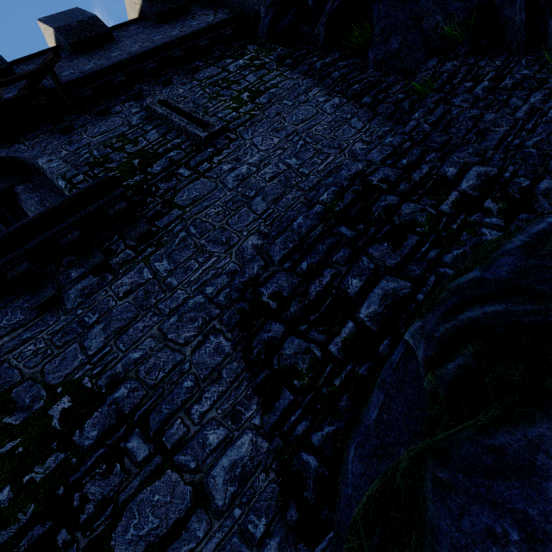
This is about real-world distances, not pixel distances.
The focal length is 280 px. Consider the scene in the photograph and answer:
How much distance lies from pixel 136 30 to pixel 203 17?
2.27 metres

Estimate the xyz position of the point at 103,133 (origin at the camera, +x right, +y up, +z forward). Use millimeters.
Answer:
(-4222, 3485, 6738)

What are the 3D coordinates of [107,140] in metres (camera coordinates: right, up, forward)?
(-4.02, 3.24, 6.59)

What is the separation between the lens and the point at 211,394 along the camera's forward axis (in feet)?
11.8

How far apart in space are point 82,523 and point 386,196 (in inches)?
233

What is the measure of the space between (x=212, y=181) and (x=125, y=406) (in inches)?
169

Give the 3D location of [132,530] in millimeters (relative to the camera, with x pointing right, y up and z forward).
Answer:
(-1517, -2684, 2916)

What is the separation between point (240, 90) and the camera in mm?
7656

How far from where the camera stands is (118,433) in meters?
3.39

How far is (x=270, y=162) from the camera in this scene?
6000mm

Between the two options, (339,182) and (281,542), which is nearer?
(281,542)

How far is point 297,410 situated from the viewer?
3.35 m

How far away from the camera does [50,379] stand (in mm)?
3742

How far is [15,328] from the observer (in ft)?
13.6

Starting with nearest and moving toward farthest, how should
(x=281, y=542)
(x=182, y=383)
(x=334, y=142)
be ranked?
(x=281, y=542), (x=182, y=383), (x=334, y=142)

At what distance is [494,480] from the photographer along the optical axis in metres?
1.21

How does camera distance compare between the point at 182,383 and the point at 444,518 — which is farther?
the point at 182,383

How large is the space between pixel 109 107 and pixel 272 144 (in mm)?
4692

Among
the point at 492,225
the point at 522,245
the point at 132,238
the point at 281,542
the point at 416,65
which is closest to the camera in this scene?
the point at 522,245

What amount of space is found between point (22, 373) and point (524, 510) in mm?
5239

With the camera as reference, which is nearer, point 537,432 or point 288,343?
point 537,432

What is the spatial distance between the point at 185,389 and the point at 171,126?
621cm

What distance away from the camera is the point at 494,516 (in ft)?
3.71
